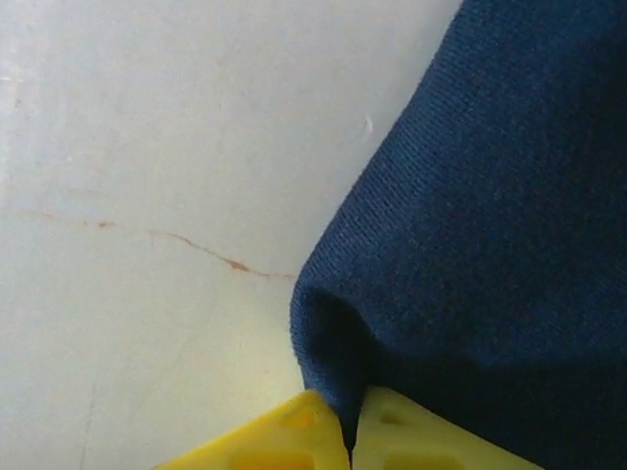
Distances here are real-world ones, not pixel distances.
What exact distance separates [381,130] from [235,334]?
4.4 centimetres

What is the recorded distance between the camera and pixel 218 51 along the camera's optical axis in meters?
0.084

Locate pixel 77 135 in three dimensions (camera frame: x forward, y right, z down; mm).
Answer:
(87, -38, -16)

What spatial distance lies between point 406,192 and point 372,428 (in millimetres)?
37

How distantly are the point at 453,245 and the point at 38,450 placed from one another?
0.282 feet

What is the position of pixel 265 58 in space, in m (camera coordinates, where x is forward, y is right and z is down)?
(0.084, -0.008, -0.028)

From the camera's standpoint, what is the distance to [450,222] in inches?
3.34

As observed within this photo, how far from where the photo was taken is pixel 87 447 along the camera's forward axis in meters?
0.102

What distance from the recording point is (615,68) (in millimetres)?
78

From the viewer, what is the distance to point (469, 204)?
84 mm

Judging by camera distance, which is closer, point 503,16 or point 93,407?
point 503,16

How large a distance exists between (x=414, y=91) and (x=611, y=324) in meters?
0.053

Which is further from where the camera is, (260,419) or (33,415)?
(33,415)

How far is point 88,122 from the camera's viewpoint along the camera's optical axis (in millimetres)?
87

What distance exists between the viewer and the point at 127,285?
9.4 centimetres

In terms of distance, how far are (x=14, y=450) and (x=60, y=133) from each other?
0.061 meters

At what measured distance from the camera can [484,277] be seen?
0.086 m

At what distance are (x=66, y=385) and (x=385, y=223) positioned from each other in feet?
0.214

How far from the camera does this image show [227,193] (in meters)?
0.090

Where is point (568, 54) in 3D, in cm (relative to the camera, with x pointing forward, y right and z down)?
(7.8, 3.9, -2.7)
